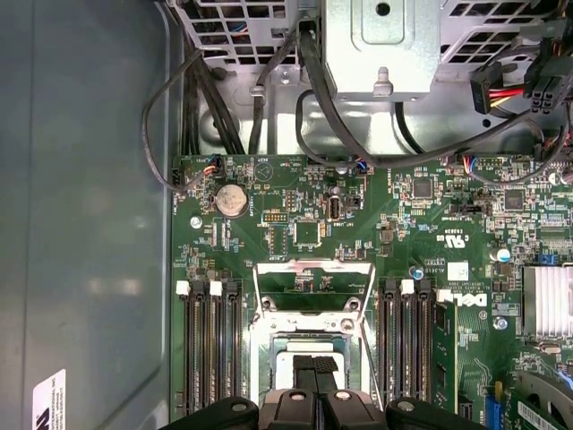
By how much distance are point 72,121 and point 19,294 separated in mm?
66

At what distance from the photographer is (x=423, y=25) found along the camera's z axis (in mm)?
148

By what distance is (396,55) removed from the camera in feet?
0.48

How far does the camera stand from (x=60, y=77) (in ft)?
0.42

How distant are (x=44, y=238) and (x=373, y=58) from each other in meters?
0.14

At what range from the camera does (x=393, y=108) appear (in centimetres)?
24.1

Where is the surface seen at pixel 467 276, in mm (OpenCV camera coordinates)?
(116, 36, 225)

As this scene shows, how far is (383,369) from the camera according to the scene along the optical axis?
0.22 m

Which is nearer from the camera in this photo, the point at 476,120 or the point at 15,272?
the point at 15,272

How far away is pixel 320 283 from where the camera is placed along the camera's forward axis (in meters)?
0.23

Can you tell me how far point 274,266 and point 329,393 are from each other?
12.2 centimetres

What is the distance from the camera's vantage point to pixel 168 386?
231 millimetres

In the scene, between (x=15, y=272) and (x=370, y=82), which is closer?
(x=15, y=272)

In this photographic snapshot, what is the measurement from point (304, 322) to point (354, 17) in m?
0.17

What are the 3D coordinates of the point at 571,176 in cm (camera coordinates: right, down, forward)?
(18.0, -2.8, 22.1)

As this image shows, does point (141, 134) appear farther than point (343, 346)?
No

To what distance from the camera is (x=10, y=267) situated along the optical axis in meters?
0.10

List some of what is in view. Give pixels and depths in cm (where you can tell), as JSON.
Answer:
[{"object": "chip", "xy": [289, 366]}, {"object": "case wall", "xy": [89, 223], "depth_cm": 14.6}, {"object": "metal drive cage", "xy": [381, 44], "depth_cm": 14.8}, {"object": "cpu cover", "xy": [313, 269], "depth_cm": 22.8}]
